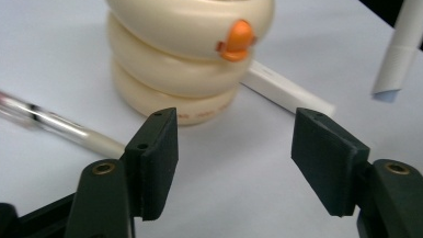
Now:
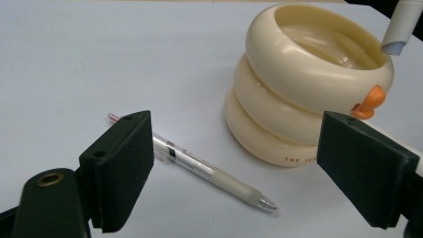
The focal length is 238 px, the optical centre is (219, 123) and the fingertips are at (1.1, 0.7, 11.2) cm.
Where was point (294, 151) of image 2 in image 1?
[183, 107]
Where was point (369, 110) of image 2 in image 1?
[240, 49]
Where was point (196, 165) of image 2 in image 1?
[65, 129]
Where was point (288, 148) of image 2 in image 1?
[181, 104]
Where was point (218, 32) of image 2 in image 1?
out of view
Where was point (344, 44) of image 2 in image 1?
out of view
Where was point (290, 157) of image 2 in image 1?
[181, 113]
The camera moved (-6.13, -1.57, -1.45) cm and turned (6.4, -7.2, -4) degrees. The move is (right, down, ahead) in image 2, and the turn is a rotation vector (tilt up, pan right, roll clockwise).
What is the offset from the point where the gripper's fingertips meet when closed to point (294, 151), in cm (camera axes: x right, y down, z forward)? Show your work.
Match in image 1: (183, 107)
Lens distortion: small
With the camera's turn undone = (183, 107) rotated by (-6.4, 7.2, 4) degrees = (213, 132)
Parallax in x = 213 - 294 = -81 px
Pixels from centre = 213 - 219 = -6 px
Depth = (focal length × move right - pixels from centre × move ahead) / parallax = (238 × (-6.13) - (-6) × (-1.45)) / (-81) = (-1458.94 - 8.7) / (-81) = -1467.64 / (-81) = 18.1 cm
Right of the camera = (x - centre x) × depth / focal length = (294 - 219) × 18.1 / 238 = 5.7 cm
Down from the camera = (y - centre y) × depth / focal length = (151 - 123) × 18.1 / 238 = 2.1 cm
Offset = (right, down, depth) - fingertips = (5.7, 2.1, 18.1) - (1.1, 0.7, 11.2) = (4.6, 1.4, 6.9) cm
Would the fingertips close on that exact spot? no
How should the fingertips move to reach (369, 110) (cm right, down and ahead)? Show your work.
Match in image 1: (240, 49)
Lens distortion: small
With the camera's turn undone = (240, 49) rotated by (-6.4, 7.2, 4) degrees = (274, 79)
Parallax in x = 274 - 369 = -95 px
Pixels from centre = 274 - 219 = 55 px
Depth = (focal length × move right - pixels from centre × move ahead) / parallax = (238 × (-6.13) - 55 × (-1.45)) / (-95) = (-1458.94 - (-79.75)) / (-95) = -1379.19 / (-95) = 14.5 cm
Right of the camera ≈ 9.3 cm
Down from the camera ≈ -0.8 cm
Offset = (right, down, depth) - fingertips = (9.3, -0.8, 14.5) - (1.1, 0.7, 11.2) = (8.2, -1.5, 3.3) cm
Would the fingertips close on that exact spot? no
